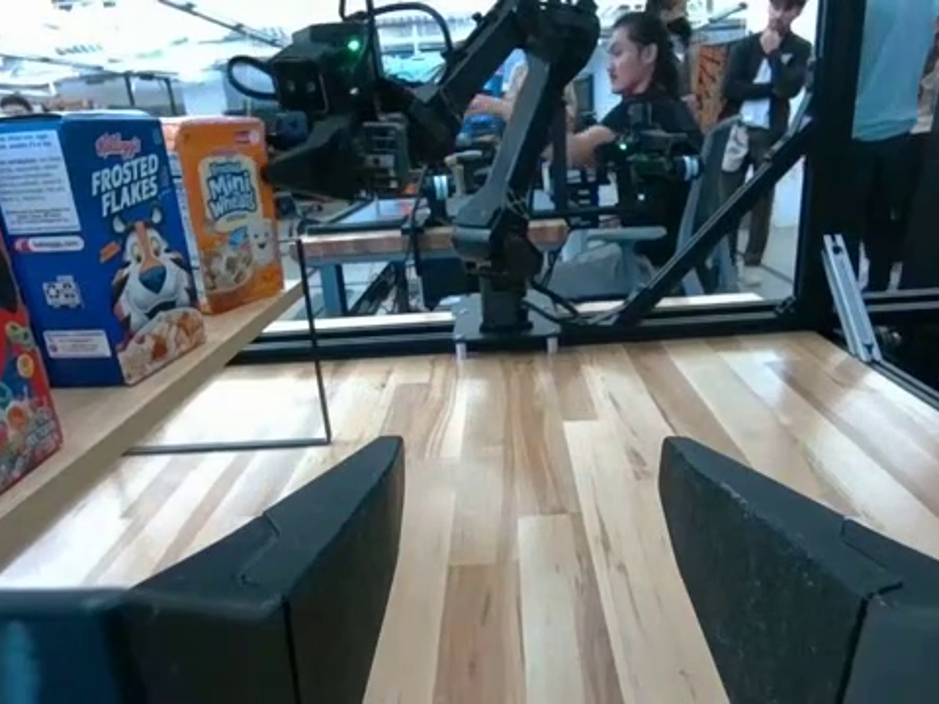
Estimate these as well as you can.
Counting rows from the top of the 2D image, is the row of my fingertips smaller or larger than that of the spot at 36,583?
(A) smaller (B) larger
(A)

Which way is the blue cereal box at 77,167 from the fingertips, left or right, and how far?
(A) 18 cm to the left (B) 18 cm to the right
(A)

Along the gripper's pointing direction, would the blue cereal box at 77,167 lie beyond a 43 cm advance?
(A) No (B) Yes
(A)

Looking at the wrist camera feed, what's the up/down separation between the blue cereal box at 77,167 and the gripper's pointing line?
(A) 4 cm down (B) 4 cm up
(B)

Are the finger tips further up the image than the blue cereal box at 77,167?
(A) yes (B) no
(B)

